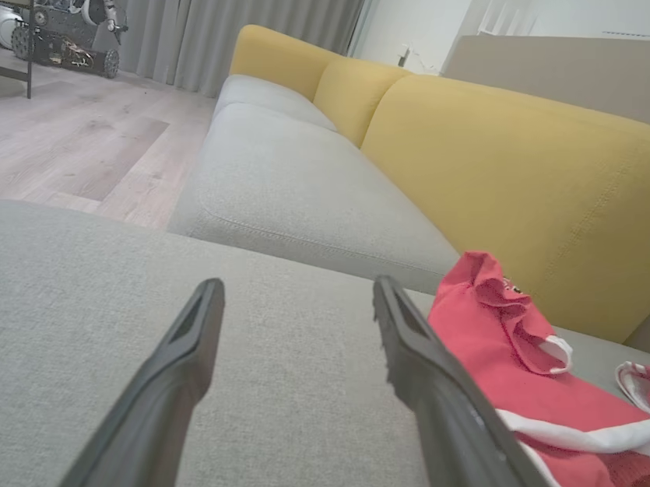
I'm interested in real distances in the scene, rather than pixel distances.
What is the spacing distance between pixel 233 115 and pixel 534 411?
3.857ft

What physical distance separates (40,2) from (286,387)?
11.654 feet

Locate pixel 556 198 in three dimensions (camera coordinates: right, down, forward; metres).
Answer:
(0.397, -0.077, 0.682)

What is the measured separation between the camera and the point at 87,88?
226.4cm

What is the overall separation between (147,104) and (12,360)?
2.58 meters

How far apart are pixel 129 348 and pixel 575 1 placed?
1956 millimetres

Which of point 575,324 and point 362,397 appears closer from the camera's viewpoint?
point 362,397

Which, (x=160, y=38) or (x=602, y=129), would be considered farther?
(x=160, y=38)

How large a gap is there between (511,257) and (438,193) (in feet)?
1.05

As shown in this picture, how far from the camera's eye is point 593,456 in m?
0.24

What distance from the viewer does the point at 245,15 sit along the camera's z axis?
125.96 inches

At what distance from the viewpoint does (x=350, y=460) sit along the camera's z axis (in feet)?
0.74

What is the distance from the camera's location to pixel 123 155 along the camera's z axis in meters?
1.52

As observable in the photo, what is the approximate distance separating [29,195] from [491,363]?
1226mm

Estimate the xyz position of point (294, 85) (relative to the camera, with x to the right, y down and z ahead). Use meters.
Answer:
(-0.214, -1.103, 2.688)

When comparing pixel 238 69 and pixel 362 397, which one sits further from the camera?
pixel 238 69

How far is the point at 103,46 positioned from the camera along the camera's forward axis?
105.48 inches

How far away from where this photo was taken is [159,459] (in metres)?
0.06

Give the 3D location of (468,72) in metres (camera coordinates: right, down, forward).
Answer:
(0.590, -0.707, 1.631)

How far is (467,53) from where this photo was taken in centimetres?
166.6

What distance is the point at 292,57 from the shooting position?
8.617ft

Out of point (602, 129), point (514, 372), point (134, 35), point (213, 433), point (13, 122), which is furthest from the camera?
point (134, 35)

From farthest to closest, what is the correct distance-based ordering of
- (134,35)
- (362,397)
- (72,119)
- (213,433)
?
(134,35)
(72,119)
(362,397)
(213,433)
